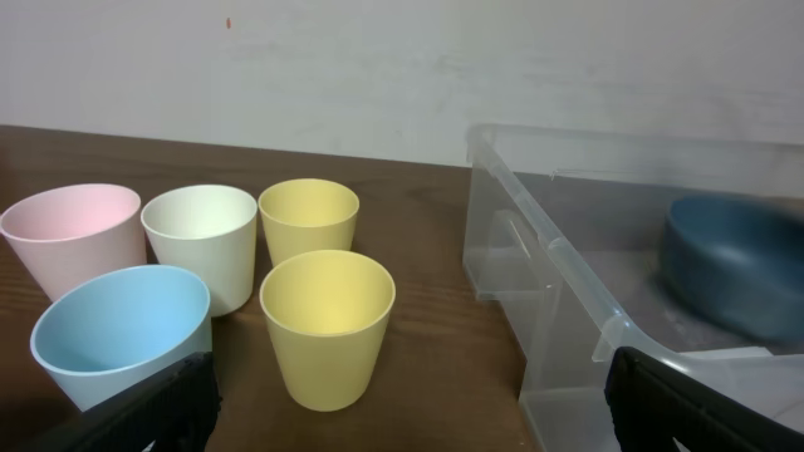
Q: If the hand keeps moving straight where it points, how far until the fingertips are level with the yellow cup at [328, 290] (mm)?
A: About 155 millimeters.
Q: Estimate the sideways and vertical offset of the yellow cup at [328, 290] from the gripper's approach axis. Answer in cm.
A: Left by 5 centimeters; down by 9 centimeters.
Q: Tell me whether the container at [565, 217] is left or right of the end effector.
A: Right.
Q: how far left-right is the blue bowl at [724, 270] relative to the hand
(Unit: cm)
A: Right by 27 centimeters.
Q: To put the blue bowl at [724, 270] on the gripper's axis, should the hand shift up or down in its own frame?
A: Down.
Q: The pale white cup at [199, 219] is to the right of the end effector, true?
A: No.
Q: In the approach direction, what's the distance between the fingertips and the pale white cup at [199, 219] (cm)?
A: About 22 centimeters.
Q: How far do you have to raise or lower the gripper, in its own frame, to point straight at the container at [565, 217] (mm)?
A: Down by 106 millimeters.
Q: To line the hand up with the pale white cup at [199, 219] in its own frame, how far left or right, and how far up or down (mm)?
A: Left by 164 millimeters; down by 65 millimeters.
